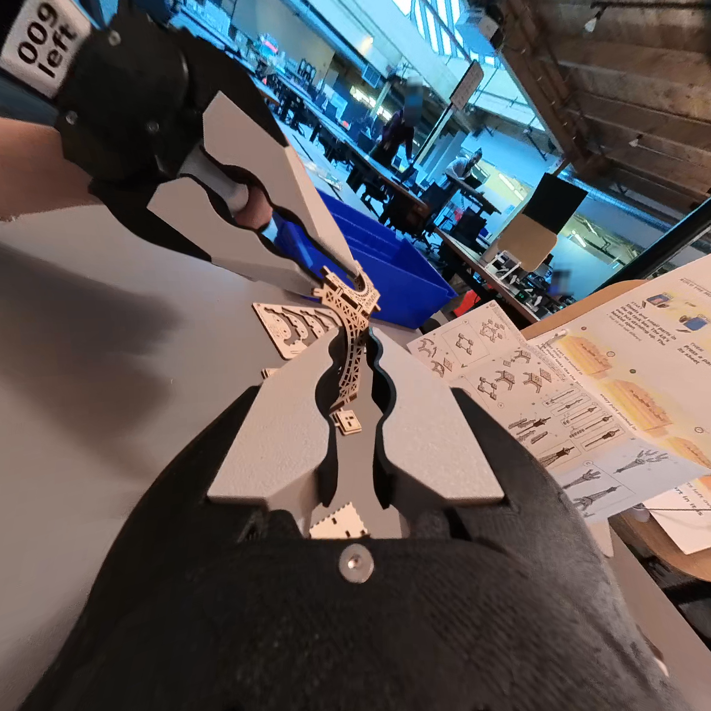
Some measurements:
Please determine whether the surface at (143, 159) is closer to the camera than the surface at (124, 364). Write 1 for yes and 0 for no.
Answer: 1
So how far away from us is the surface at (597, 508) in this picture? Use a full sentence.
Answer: The surface at (597, 508) has a depth from the camera of 28.2 cm.
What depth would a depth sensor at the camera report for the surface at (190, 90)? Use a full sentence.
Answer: The depth of the surface at (190, 90) is 13.8 cm.
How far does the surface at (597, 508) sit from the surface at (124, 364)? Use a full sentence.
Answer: As the crow flies, the surface at (124, 364) to the surface at (597, 508) is 42.6 cm.
